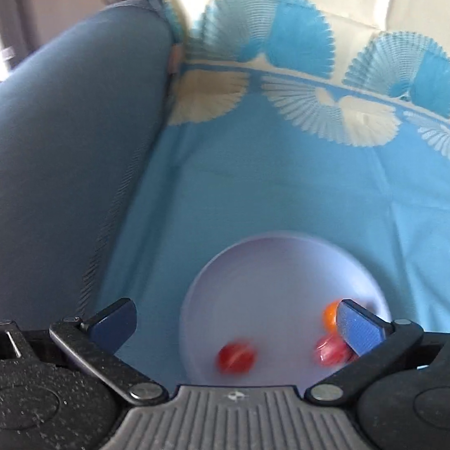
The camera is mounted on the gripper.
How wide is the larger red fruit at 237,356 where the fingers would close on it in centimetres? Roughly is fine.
3

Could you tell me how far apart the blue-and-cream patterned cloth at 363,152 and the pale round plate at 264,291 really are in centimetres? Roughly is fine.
29

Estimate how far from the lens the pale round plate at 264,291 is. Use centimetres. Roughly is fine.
29

